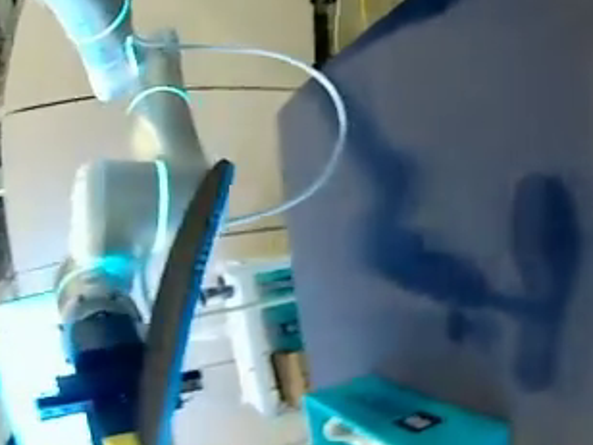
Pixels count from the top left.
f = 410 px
A string stretched from point (422, 280) to point (387, 27) would measure 42.0 centimeters.
The photo places point (295, 332) at a depth of 201.6 centimeters.
Measured from the camera, the closer of point (255, 330) and point (314, 101) is point (314, 101).
Checking point (422, 280) against point (233, 436), the one with less depth is point (422, 280).
In camera coordinates, point (387, 27) has a depth of 61.7 centimeters.
From the viewpoint of this photo, point (382, 74) is 63.9 centimeters away.
